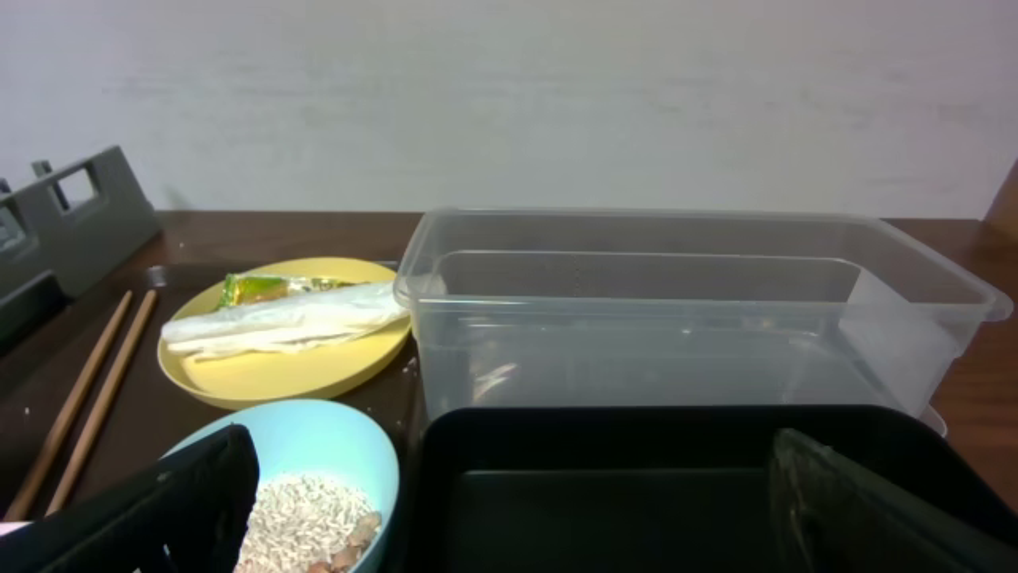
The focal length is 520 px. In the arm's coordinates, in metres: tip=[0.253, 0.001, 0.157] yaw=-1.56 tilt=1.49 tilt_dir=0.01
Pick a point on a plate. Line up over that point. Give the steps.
Plate: pixel (234, 382)
Going straight down, the gripper lands: below the picture
Offset right in the picture ~ -0.195 m
Offset up in the picture ~ 0.211 m
Picture right, in the arm's axes = (cos(yaw), sin(yaw)) = (cos(-1.56), sin(-1.56)) = (0.011, -1.000)
Picture up, in the arm's axes = (-sin(yaw), cos(yaw)) = (1.000, 0.011)
Move = offset right * picture right + offset up * picture up = -0.195 * (0.011, -1.000) + 0.211 * (1.000, 0.011) = (0.209, 0.197) m
Goal = tip + move = (0.253, 0.001) + (0.209, 0.197) = (0.462, 0.198) m
Length of the move = sqrt(0.209**2 + 0.197**2) = 0.287 m
Lined up before the move (within 0.02 m)? 0.287 >= 0.02, so no
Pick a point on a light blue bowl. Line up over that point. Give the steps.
Light blue bowl: pixel (312, 435)
Going straight down, the gripper lands: below the picture
Offset right in the picture ~ -0.112 m
Offset up in the picture ~ 0.142 m
Picture right, in the arm's axes = (cos(yaw), sin(yaw)) = (cos(-1.56), sin(-1.56)) = (0.011, -1.000)
Picture up, in the arm's axes = (-sin(yaw), cos(yaw)) = (1.000, 0.011)
Move = offset right * picture right + offset up * picture up = -0.112 * (0.011, -1.000) + 0.142 * (1.000, 0.011) = (0.141, 0.114) m
Goal = tip + move = (0.253, 0.001) + (0.141, 0.114) = (0.394, 0.115) m
Length of the move = sqrt(0.141**2 + 0.114**2) = 0.181 m
Lined up before the move (within 0.02 m)? 0.181 >= 0.02, so no
